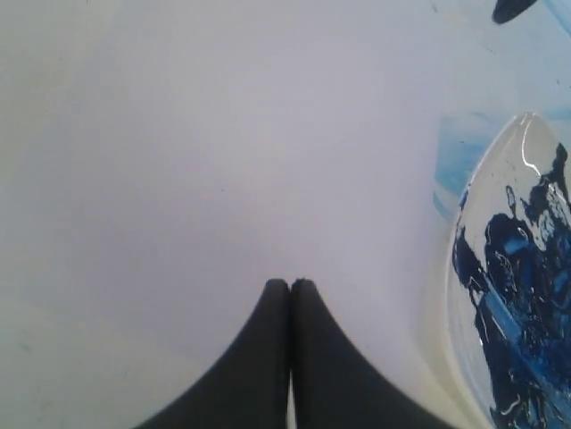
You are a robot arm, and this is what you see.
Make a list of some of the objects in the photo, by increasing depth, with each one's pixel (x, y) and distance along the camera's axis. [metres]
- white plate: [508, 324]; 0.275 m
- dark blue paint: [520, 298]; 0.290 m

